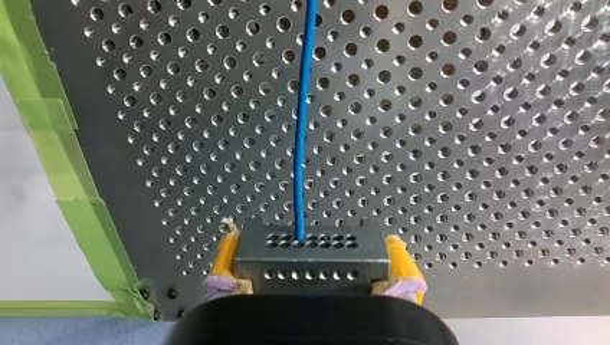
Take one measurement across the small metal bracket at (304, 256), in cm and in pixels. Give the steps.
True size ≈ 3.9 cm
Opposite edges: (236, 256), (387, 258)
Size in the image = √((387 - 236)² + (258 - 256)²) = 151 px
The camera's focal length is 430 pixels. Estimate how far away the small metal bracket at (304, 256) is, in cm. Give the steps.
Distance = focal length · true size / size in the image = 430 · 3.9 / 151 = 11.1 cm
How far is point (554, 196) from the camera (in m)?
0.322
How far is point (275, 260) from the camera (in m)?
0.112
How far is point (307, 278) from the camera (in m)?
0.114
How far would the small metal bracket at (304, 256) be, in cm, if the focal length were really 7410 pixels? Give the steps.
Distance = focal length · true size / size in the image = 7410 · 3.9 / 151 = 191.4 cm
